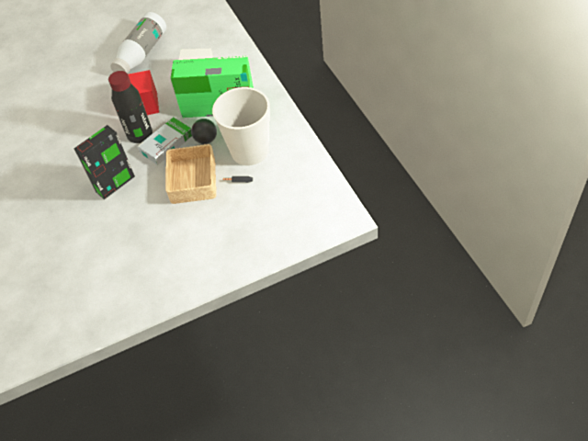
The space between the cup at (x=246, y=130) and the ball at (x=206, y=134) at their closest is 24 millimetres.
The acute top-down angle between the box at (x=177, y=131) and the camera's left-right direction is 49°.
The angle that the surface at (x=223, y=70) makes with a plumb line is 88°.
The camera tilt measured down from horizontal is 54°.
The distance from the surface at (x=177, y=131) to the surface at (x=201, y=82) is 86 millimetres.
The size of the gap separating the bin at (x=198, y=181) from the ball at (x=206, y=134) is 16 millimetres.
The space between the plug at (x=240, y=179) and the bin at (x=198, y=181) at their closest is 11 millimetres.
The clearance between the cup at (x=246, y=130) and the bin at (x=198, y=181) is 22 millimetres.
